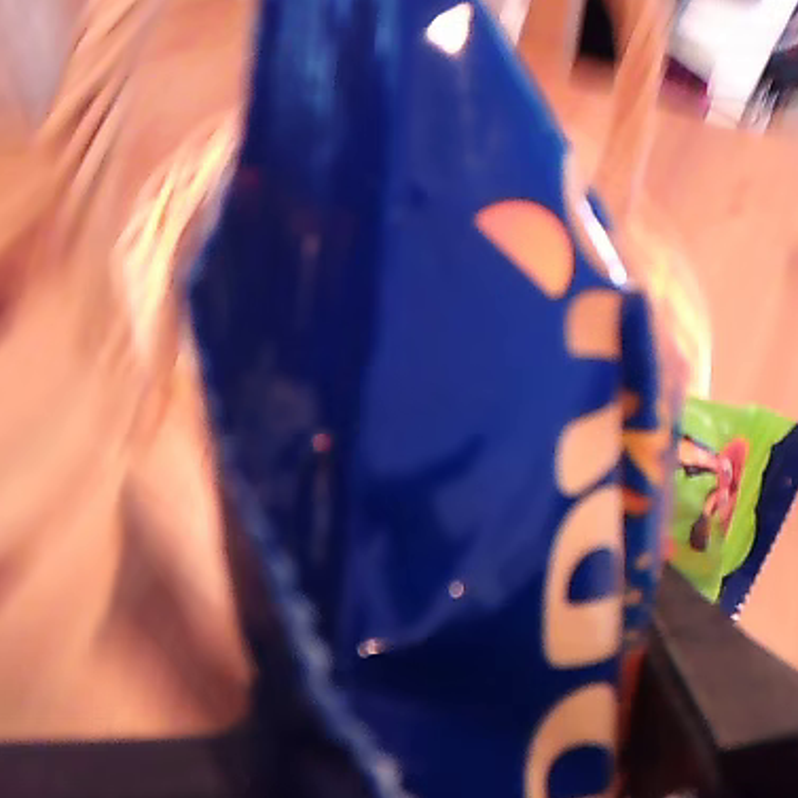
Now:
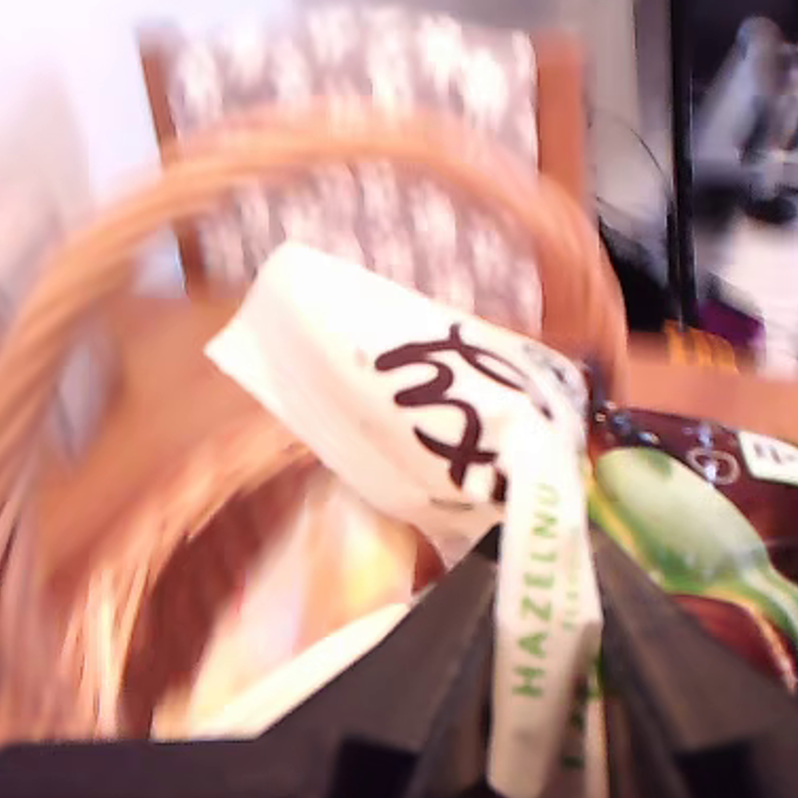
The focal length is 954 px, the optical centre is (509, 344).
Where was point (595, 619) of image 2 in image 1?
moved
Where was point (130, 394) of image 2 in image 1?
hidden
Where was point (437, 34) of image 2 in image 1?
out of view
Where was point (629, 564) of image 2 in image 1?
moved
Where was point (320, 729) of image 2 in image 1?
on the gripper
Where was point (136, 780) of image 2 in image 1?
on the gripper
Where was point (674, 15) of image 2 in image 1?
out of view
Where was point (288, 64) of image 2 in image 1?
out of view
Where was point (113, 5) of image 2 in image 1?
out of view
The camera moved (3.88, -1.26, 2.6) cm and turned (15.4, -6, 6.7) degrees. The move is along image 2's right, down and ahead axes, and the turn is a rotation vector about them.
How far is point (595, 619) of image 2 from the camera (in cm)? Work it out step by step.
In image 1: it moved, so can't triangulate
Depth: about 10.4 cm
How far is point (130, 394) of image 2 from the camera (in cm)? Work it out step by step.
In image 1: hidden, so can't triangulate
Depth: about 60.1 cm
